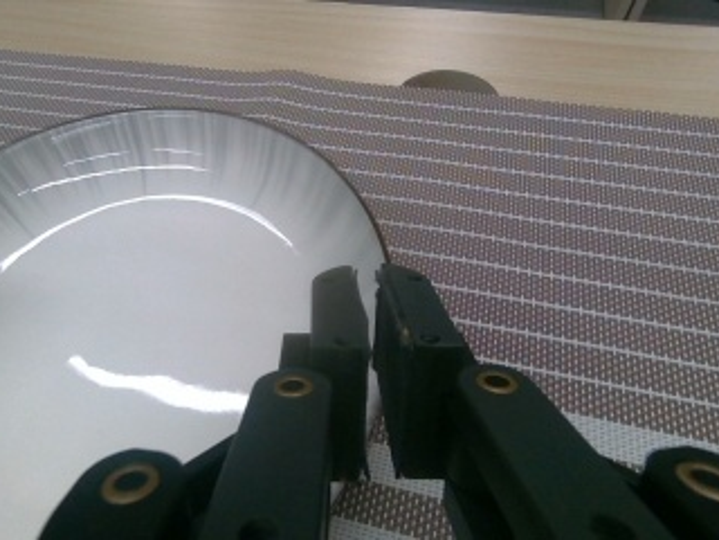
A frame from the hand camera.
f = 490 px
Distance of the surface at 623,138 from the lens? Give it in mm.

Somewhere near 228 millimetres.

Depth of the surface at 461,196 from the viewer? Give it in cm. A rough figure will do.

Approximately 21 centimetres.

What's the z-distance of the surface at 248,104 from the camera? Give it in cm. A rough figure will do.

About 25 centimetres.

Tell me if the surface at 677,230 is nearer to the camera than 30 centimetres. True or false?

True

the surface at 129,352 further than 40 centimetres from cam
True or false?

False

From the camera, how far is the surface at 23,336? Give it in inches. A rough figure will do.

Around 7 inches.

